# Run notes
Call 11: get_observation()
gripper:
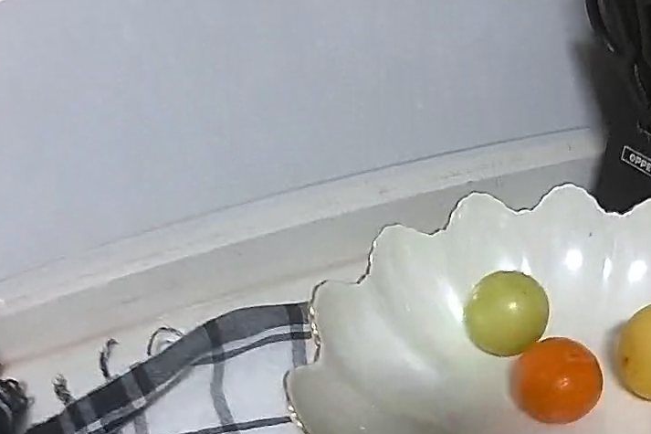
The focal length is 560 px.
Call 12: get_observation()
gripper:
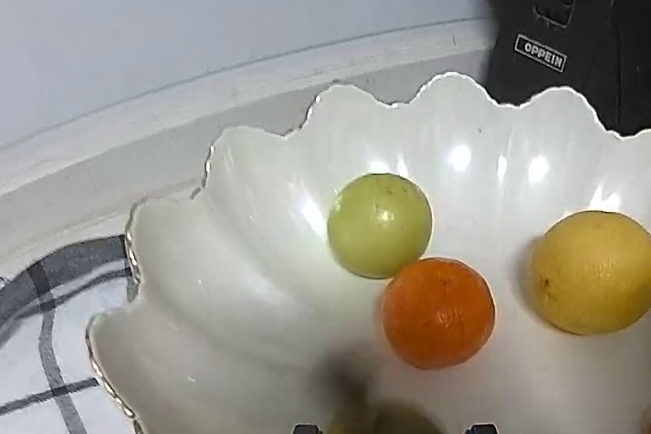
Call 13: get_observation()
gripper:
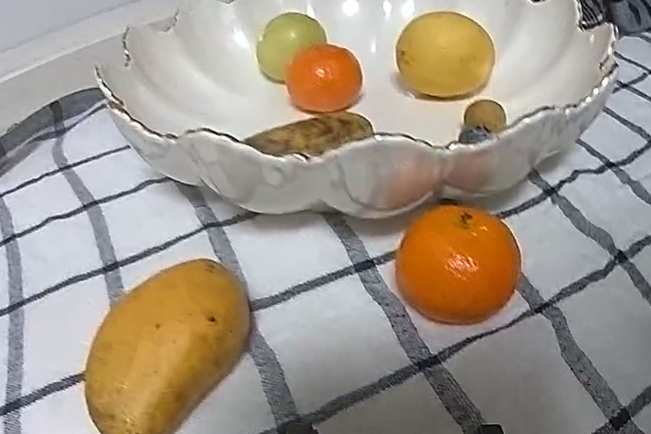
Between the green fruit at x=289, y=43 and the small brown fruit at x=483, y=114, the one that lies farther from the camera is the green fruit.
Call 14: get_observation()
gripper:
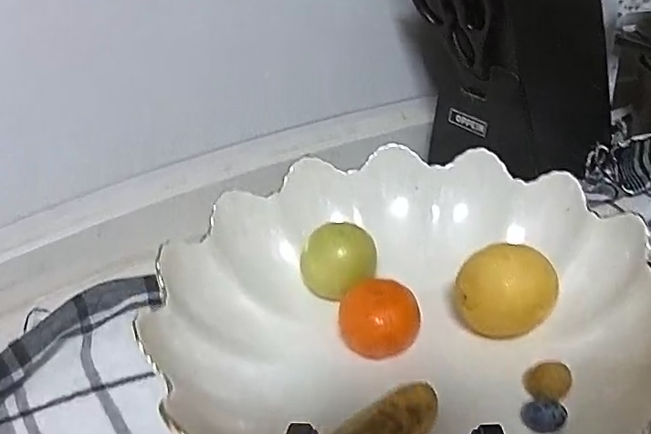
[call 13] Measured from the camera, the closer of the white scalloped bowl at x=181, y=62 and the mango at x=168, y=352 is the mango.
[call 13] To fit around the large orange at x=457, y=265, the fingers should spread 4.8 cm.
